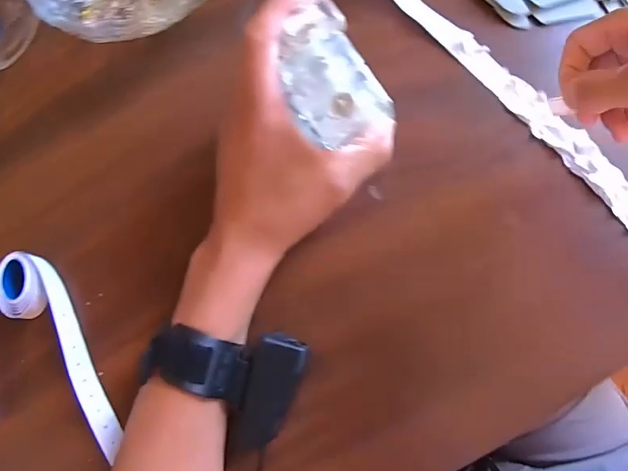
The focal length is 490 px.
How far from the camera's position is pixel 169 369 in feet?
0.90

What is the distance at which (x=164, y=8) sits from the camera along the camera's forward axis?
13.16 inches

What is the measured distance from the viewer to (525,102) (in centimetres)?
33.6

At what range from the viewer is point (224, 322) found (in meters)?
0.29

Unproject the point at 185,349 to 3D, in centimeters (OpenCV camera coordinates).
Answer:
(-7.8, 6.3, 27.5)

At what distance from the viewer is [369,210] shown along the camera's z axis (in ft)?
1.09

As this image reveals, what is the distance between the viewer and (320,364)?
323mm

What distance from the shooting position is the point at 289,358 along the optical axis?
28.4 cm

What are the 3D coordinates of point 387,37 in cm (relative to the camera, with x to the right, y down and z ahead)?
(4.8, -15.3, 35.7)

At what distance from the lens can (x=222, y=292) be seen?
28.3cm

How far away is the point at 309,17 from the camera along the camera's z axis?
26.2 centimetres

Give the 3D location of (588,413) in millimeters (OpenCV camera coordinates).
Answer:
(248, 171, 384)
